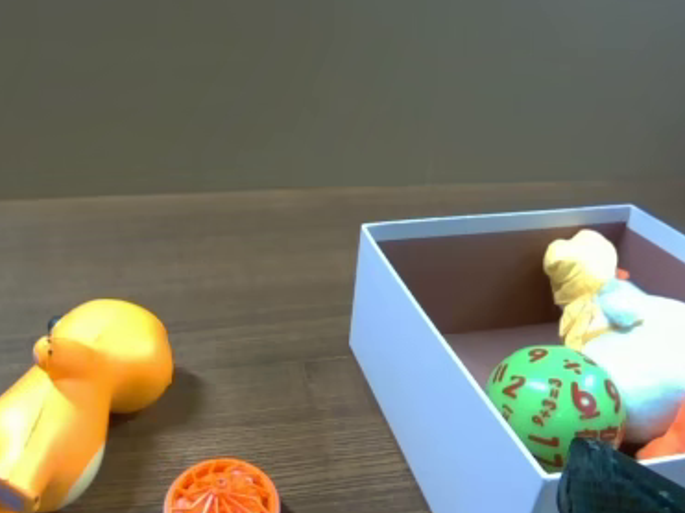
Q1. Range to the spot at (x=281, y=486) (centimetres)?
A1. 30.4 cm.

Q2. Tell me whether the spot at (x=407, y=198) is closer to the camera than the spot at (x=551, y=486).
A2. No.

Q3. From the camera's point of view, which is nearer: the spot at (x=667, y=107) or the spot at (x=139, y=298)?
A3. The spot at (x=139, y=298).

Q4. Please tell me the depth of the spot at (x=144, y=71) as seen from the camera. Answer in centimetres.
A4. 54.7 cm.

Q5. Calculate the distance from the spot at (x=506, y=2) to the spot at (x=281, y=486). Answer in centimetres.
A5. 50.5 cm.

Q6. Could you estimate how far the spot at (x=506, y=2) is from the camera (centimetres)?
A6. 59.9 cm.

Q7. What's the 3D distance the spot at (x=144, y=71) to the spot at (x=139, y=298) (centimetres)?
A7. 23.6 cm.

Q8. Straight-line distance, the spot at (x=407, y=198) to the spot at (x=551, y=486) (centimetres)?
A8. 45.3 cm.

